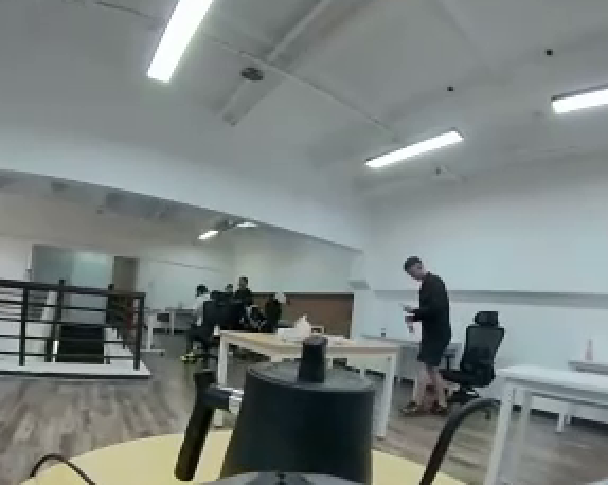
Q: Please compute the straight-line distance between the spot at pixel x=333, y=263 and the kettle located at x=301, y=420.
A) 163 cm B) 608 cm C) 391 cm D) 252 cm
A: B
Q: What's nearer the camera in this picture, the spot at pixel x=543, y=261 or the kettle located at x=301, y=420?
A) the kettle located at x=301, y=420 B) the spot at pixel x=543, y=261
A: A
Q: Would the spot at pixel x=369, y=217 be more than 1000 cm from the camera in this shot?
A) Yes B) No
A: B
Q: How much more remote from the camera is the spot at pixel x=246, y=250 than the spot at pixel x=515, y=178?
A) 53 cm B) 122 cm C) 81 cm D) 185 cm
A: D
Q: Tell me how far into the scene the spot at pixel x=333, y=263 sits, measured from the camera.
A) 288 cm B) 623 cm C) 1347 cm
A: B
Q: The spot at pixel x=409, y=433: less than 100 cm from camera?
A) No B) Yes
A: A
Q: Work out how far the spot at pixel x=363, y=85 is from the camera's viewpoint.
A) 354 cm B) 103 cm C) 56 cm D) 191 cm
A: A
